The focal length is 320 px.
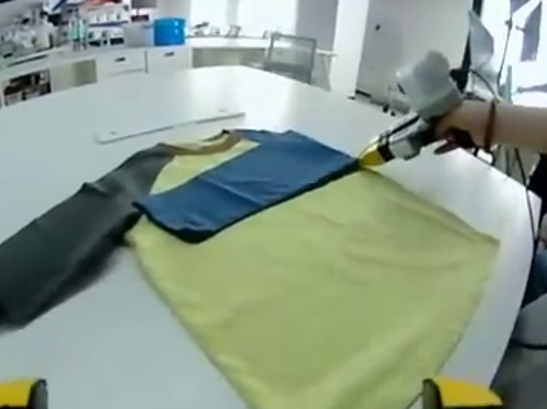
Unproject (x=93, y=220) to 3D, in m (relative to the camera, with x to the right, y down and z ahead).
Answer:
(-0.173, 0.011, 0.278)

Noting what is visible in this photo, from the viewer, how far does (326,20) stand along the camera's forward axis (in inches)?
149.27

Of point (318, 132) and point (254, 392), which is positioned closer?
point (254, 392)

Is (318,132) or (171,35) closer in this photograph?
(318,132)

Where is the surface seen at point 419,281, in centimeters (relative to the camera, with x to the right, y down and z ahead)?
(14.1, 6.8, 28.0)

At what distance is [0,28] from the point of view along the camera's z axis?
3.359 metres

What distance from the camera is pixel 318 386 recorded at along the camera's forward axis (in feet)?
0.584

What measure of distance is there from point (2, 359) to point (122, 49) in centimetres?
261.5

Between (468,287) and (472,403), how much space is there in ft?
0.817

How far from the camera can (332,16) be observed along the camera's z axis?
12.147ft

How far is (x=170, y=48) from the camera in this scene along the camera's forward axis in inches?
88.60

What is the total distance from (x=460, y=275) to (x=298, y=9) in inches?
186.14

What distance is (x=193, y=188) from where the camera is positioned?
14.09 inches

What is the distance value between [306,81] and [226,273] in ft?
9.217

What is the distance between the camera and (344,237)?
321mm

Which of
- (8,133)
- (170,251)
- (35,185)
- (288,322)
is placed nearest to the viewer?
(288,322)

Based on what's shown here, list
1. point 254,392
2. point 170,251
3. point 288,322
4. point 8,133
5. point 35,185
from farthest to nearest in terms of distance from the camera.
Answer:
point 8,133 → point 35,185 → point 170,251 → point 288,322 → point 254,392

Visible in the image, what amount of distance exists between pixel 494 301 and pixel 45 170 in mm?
597

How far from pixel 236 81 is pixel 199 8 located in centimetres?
576.4

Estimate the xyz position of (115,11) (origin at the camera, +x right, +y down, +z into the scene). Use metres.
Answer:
(-2.652, -3.644, 4.578)

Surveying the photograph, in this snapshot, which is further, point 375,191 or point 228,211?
point 375,191

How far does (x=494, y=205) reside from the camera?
0.479 m

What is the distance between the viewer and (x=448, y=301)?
0.857ft
